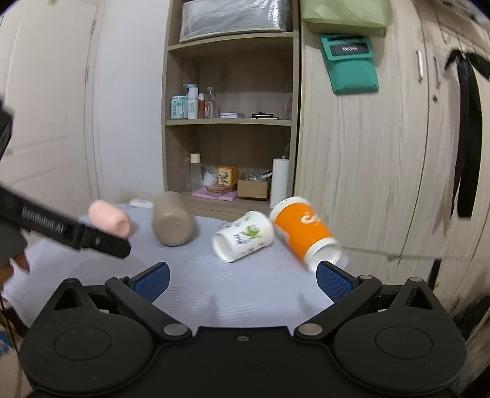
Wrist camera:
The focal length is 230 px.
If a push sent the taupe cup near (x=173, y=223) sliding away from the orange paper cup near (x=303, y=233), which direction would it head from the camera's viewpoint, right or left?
Left.
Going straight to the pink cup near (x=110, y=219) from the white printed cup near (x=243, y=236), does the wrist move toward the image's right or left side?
Left.
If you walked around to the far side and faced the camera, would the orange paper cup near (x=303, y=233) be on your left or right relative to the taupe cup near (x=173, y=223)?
Left.
